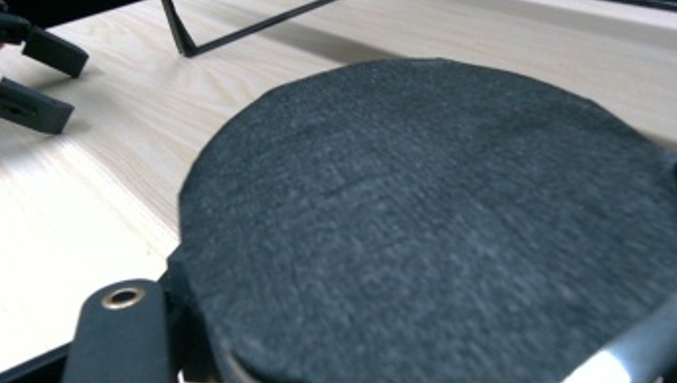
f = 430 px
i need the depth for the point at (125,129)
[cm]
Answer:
Roughly 29.4 cm
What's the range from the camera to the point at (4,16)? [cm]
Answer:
Roughly 32.0 cm
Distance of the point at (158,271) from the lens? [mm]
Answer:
Roughly 196 mm
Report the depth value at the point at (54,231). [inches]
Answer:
Roughly 8.7 in
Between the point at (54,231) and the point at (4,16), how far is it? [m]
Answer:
Roughly 0.203 m
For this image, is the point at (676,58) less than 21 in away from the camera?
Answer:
Yes
